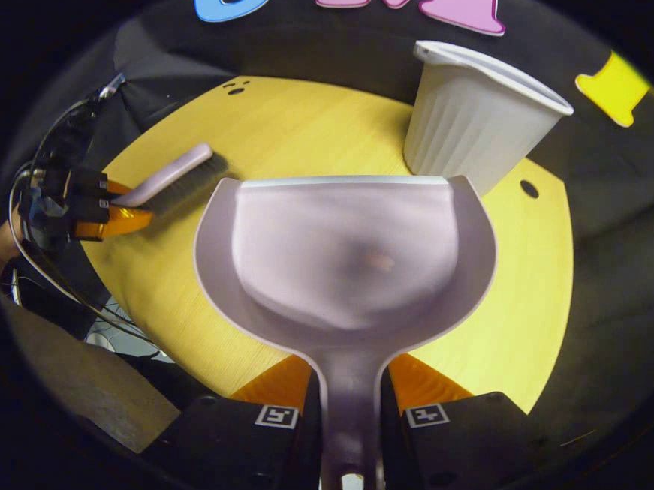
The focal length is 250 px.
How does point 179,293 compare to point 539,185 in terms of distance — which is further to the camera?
point 539,185

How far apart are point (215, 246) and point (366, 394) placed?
0.14 metres

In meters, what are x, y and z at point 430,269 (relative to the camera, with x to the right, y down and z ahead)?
(0.073, 0.020, 0.158)

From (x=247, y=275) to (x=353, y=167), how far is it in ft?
0.98

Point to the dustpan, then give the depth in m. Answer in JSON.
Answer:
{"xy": [348, 259], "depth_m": 0.170}

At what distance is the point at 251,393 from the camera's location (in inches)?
3.31

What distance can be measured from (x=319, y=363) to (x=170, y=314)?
0.29 meters

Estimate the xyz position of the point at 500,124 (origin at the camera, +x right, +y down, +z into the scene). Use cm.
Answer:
(18.9, -15.5, 18.2)

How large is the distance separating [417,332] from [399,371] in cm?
3.4

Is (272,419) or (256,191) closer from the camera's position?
(272,419)

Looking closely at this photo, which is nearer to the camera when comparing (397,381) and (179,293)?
(397,381)

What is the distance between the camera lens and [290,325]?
149 millimetres

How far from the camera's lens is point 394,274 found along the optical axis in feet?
0.53

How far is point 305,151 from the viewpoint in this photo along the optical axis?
0.41 m

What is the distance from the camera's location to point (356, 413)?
0.260ft

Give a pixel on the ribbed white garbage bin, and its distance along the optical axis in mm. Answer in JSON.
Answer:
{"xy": [474, 133], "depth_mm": 218}

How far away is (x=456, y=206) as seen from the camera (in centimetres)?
16.5

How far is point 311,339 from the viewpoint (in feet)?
0.45

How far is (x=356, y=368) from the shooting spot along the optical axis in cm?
10.4
